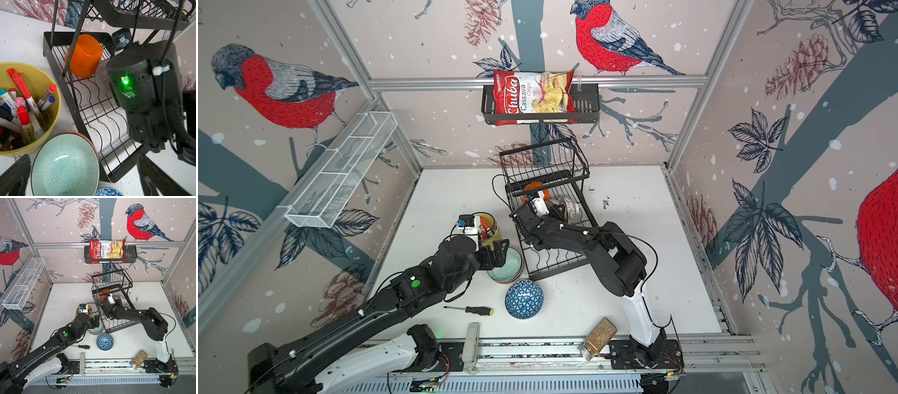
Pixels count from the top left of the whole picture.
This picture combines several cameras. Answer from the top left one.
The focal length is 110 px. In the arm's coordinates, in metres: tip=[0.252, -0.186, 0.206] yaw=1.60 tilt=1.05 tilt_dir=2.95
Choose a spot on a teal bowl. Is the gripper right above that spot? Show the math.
Teal bowl: at (64, 167)
Where the gripper would land: (54, 163)
Gap right in the picture: about 0.020 m
Gap up in the picture: about -0.007 m
Picture right, in the arm's axes = (cos(yaw), sin(yaw)) = (cos(1.60), sin(1.60)) = (-0.029, 1.000)
Picture up, in the arm's axes = (-sin(yaw), cos(yaw)) = (-1.000, -0.029)
Move = gap right * picture right + gap up * picture up = 0.020 * (-0.029, 1.000) + (-0.007) * (-1.000, -0.029) = (0.006, 0.020) m
Target = tip + move = (0.252, -0.186) + (0.006, 0.020) = (0.258, -0.166) m
Length of the move = sqrt(0.006^2 + 0.020^2) = 0.021 m
Lined up (within 0.02 m)? 0.021 >= 0.02, so no
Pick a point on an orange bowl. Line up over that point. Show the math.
Orange bowl: at (84, 54)
Where the gripper would land: (54, 163)
Gap right in the picture: about 0.043 m
Gap up in the picture: about 0.249 m
Picture right, in the arm's axes = (cos(yaw), sin(yaw)) = (cos(1.60), sin(1.60)) = (-0.029, 1.000)
Picture up, in the arm's axes = (-sin(yaw), cos(yaw)) = (-1.000, -0.029)
Move = gap right * picture right + gap up * picture up = 0.043 * (-0.029, 1.000) + 0.249 * (-1.000, -0.029) = (-0.250, 0.036) m
Target = tip + move = (0.252, -0.186) + (-0.250, 0.036) = (0.002, -0.150) m
Length of the move = sqrt((-0.250)^2 + 0.036^2) = 0.253 m
Lined up to begin with (within 0.02 m)? 0.253 >= 0.02, so no
